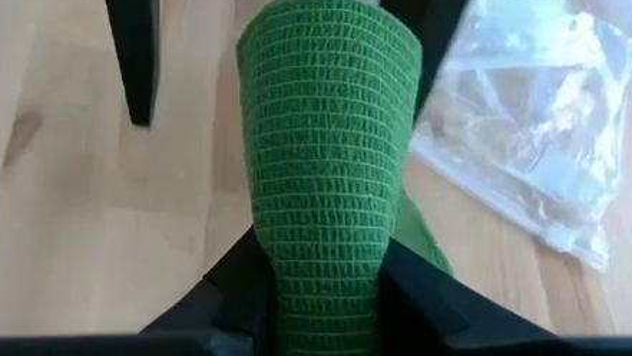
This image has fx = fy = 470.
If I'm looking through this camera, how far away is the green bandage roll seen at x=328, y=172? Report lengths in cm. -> roughly 8.2 cm
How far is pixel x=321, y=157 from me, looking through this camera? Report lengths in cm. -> roughly 8.2 cm
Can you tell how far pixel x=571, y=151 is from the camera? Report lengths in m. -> roughly 0.285 m
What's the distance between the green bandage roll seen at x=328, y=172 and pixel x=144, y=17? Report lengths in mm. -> roughly 53 mm
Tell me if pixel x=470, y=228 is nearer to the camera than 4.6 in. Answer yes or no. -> no
